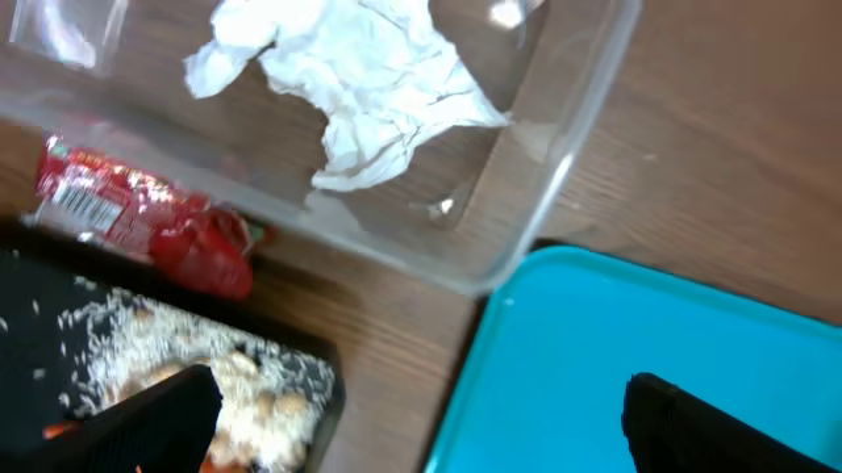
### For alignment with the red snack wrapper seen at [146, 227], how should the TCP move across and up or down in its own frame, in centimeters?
16.3 centimeters to the left and 3.4 centimeters down

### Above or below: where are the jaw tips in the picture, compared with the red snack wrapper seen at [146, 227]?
below

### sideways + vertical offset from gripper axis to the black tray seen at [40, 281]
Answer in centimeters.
24.3 centimeters to the left and 7.2 centimeters down

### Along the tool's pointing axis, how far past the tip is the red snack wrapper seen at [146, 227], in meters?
approximately 0.158 meters

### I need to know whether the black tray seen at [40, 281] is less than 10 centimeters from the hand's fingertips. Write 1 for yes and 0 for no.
0

